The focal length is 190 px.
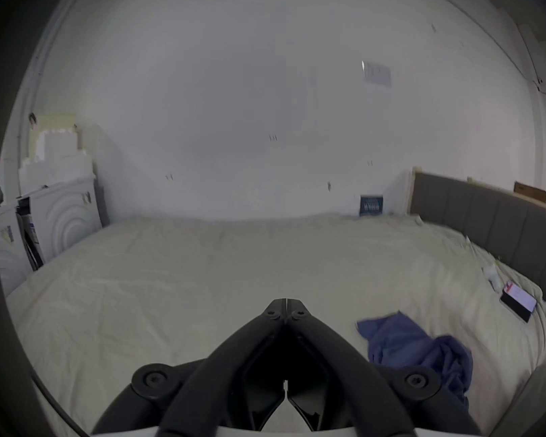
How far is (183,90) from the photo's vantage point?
0.87 m

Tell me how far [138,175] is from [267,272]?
3.468ft

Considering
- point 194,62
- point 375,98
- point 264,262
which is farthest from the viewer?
point 375,98

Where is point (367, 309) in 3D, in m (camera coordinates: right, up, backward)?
(0.213, -0.208, -0.370)

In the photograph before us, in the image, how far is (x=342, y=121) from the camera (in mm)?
995

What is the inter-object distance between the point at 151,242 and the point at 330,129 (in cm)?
109.0

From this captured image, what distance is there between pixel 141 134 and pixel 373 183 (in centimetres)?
152.2

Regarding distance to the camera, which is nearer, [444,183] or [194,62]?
[444,183]

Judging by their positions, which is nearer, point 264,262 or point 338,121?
point 264,262

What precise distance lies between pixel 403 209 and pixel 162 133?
152.1 cm

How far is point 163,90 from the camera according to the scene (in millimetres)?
853

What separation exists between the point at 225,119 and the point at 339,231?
32.96 inches

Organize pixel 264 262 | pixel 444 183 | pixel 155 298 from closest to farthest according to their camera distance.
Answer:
pixel 155 298 → pixel 264 262 → pixel 444 183

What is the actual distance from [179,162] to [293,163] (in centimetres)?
66.9

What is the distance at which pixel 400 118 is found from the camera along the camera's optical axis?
99.2cm

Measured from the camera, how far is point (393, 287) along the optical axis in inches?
16.58

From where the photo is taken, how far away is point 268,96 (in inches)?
36.46

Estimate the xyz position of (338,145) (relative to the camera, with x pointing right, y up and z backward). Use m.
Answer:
(0.385, 0.439, -1.046)

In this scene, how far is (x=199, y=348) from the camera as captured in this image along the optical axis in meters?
0.29

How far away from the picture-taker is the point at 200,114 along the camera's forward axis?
931 mm

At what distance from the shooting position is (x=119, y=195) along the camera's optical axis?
3.392 ft

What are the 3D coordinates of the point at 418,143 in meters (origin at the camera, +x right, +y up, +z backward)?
(1.054, 0.555, -1.058)

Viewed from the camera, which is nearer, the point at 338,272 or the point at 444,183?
the point at 338,272
